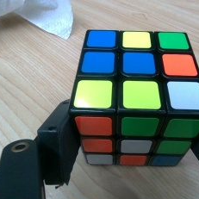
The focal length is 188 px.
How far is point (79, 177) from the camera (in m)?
0.11
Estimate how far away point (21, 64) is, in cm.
17.6
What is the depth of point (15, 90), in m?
0.16
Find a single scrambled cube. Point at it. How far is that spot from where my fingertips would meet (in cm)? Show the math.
Where the fingertips would meet: pixel (129, 117), depth ≈ 11.2 cm
Single scrambled cube: pixel (139, 98), depth ≈ 7.1 cm
Ahead = object depth - fingertip depth = 7.1 - 11.2 = -4.1 cm
Right of the fingertips ≈ 0.1 cm
Down from the fingertips ≈ -1.0 cm
Straight-line distance = √(ahead² + right² + down²) = √((-4.1)² + 0.1² + (-1.0)²) = 4.2 cm
